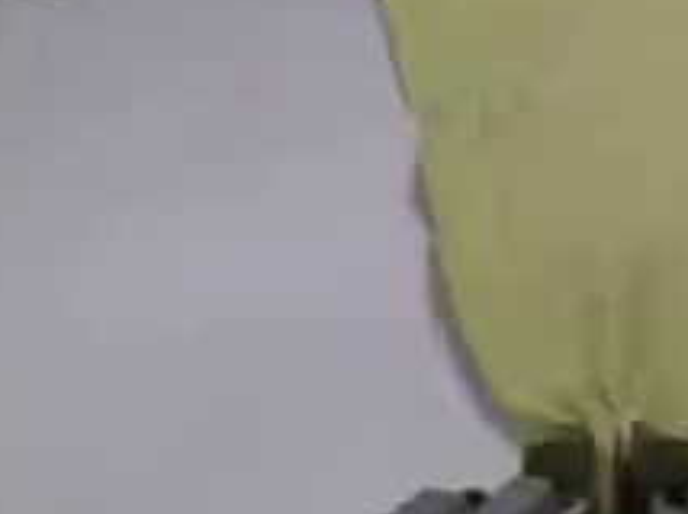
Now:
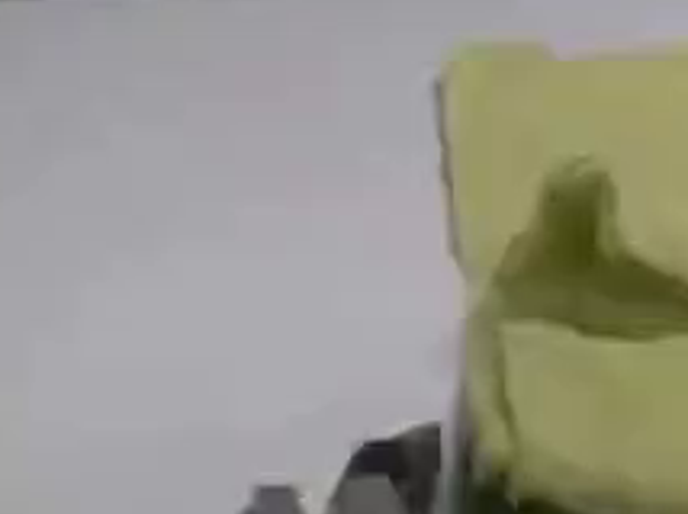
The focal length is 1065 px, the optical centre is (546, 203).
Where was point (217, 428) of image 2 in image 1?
[193, 352]
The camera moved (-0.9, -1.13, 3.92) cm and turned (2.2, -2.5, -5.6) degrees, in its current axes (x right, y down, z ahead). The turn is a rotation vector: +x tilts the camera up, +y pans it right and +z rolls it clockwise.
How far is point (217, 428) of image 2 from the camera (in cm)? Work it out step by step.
Same point in image 1: (193, 352)
Lens distortion: small
Corrected for the turn = (193, 352) rotated by (-2.2, 2.5, 5.6) degrees = (227, 359)
Disparity in y = 359 − 428 = -69 px
Pixels from centre = 359 − 203 = 156 px
Depth = (focal length × move down − pixels from centre × move ahead) ÷ disparity = (1065 × (-1.13) − 156 × 3.92) ÷ (-69) = (-1203.45 − 611.52) ÷ (-69) = -1814.97 ÷ (-69) = 26.3 cm
